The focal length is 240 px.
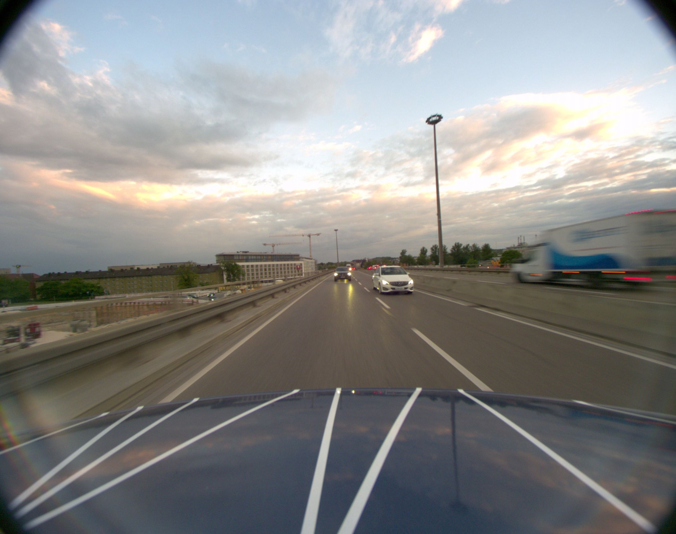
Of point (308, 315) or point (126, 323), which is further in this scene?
point (126, 323)

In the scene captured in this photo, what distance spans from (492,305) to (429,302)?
2.44 meters

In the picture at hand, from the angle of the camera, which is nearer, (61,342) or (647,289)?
(647,289)

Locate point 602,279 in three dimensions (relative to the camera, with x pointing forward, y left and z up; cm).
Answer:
(1021, -1133, -43)

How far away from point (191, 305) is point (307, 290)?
244 feet

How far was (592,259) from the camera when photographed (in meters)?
10.4

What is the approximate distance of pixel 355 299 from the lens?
38.2 feet

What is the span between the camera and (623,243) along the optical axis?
9.28 meters

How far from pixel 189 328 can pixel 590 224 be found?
1541 centimetres

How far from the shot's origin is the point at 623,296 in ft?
29.9

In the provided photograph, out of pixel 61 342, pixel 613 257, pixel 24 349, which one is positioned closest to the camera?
pixel 613 257

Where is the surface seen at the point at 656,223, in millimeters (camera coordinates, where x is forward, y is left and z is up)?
(8275, -11071, 1607)

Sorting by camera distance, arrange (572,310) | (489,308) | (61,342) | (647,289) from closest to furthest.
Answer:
(572,310) < (489,308) < (647,289) < (61,342)

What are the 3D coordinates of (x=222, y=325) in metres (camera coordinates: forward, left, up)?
(6.24, 3.07, -1.47)

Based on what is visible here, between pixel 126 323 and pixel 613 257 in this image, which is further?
pixel 126 323

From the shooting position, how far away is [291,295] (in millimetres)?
13210

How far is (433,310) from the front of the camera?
334 inches

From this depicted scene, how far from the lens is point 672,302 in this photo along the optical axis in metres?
7.57

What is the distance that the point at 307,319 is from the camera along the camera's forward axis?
7637 millimetres

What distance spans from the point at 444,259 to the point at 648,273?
41.7 meters

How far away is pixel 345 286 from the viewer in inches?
753

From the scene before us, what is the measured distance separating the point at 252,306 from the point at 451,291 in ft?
31.5

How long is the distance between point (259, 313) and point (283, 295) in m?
5.07
